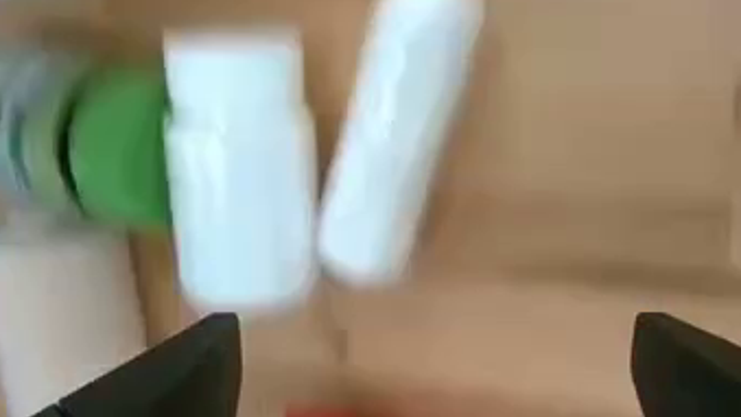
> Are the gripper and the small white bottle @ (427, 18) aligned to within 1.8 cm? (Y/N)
N
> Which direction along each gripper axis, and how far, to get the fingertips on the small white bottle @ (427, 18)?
left: 0.2 cm, then up: 4.4 cm, then forward: 7.8 cm
